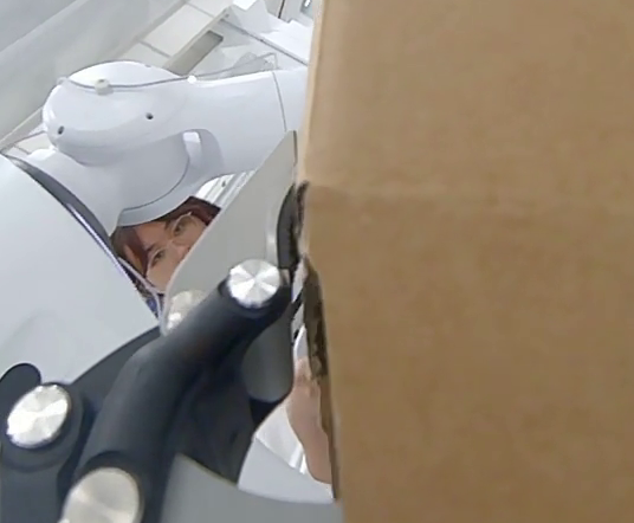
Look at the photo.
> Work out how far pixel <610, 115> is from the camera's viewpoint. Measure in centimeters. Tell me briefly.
From the viewpoint of this photo, pixel <610, 115> is 7 cm away.
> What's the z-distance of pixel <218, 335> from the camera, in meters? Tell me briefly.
Pixel <218, 335> is at a depth of 0.08 m.
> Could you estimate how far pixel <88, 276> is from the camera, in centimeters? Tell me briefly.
Pixel <88, 276> has a depth from the camera of 38 cm.
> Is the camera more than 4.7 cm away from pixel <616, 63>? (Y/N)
Y
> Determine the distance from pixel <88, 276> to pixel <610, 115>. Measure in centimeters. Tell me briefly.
The 3D distance between pixel <88, 276> and pixel <610, 115> comes to 36 cm.
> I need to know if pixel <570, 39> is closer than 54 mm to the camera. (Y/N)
N
